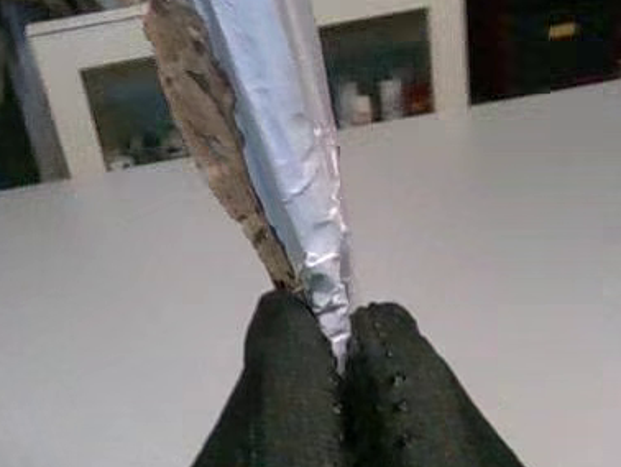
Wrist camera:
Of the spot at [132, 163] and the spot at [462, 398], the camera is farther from the spot at [132, 163].
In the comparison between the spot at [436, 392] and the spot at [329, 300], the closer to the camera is the spot at [436, 392].
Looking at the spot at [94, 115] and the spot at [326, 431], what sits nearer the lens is the spot at [326, 431].
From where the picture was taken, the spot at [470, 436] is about 7 cm away.
